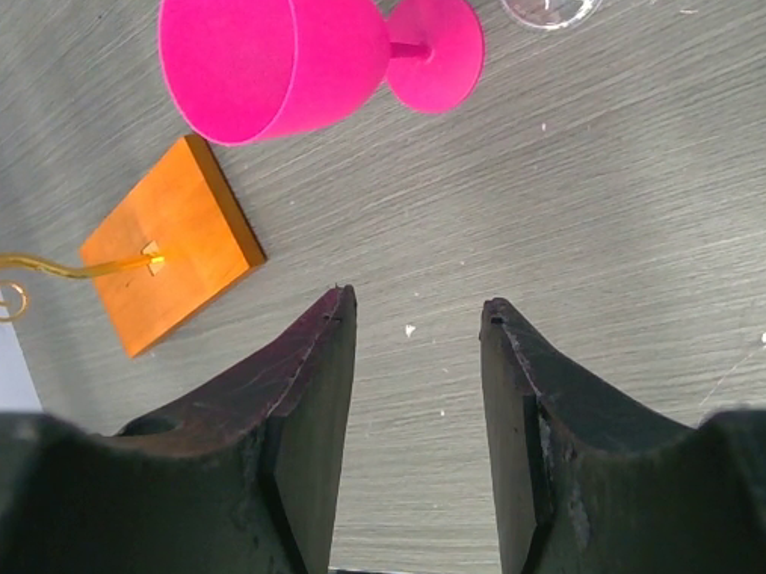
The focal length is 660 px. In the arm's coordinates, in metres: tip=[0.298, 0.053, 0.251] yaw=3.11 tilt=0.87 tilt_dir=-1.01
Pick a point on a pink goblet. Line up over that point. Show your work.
Pink goblet: at (280, 53)
Where the gripper would land: (671, 190)
Gap right in the picture ≈ -0.157 m
Gap up in the picture ≈ 0.068 m
Picture right, in the arm's axes = (cos(yaw), sin(yaw)) = (cos(3.11), sin(3.11)) = (-1.000, 0.032)
Picture up, in the arm's axes = (-sin(yaw), cos(yaw)) = (-0.032, -1.000)
Move = gap right × picture right + gap up × picture up = -0.157 × (-1.000, 0.032) + 0.068 × (-0.032, -1.000) = (0.155, -0.073) m
Target = tip + move = (0.298, 0.053) + (0.155, -0.073) = (0.453, -0.020) m
Distance to move = √(0.155² + (-0.073)²) = 0.171 m
Lined up already (within 0.02 m)? 0.171 ≥ 0.02, so no
